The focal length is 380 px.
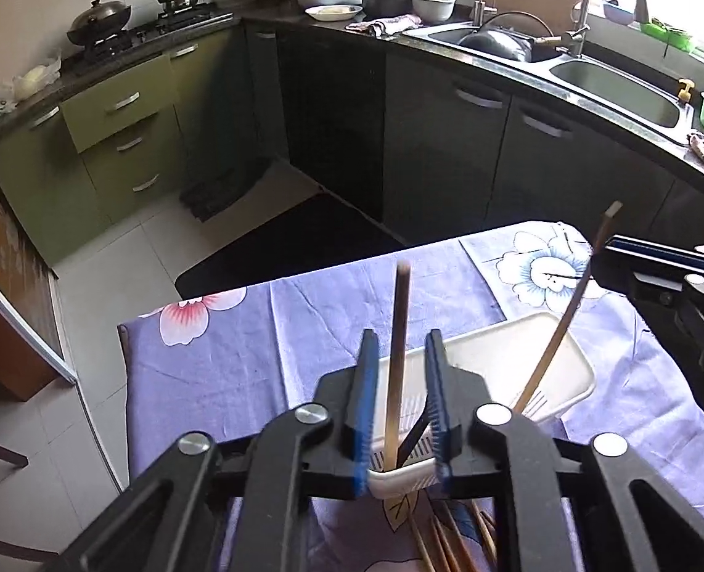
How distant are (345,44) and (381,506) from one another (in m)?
1.171

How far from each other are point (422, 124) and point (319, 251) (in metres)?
0.665

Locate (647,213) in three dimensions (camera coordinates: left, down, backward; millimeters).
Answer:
(-609, -138, -602)

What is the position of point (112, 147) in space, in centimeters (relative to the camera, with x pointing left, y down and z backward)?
(103.6, -54.6, -129.5)

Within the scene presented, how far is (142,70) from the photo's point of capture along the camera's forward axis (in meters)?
1.121

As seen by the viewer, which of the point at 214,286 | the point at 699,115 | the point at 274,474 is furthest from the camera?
the point at 214,286

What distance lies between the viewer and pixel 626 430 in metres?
0.297

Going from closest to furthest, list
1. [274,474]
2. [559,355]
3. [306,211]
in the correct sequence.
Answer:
[274,474] < [559,355] < [306,211]

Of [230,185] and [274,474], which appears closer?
[274,474]

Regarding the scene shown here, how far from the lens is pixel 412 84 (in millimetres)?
912

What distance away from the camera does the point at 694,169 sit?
46.4cm

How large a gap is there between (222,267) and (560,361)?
141.9 centimetres

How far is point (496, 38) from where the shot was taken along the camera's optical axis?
87.9 cm

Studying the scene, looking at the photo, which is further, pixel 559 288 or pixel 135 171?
pixel 135 171

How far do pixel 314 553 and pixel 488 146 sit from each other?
90.0 cm

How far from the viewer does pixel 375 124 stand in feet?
3.726

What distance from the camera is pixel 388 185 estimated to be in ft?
4.226

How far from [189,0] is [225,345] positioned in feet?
5.833

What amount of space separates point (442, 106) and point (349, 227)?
73.2 centimetres

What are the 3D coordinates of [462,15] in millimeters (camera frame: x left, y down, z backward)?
(-379, -988, -1091)

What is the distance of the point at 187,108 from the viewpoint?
4.708 feet

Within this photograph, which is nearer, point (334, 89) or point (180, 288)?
point (334, 89)

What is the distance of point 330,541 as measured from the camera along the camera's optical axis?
10.65 inches
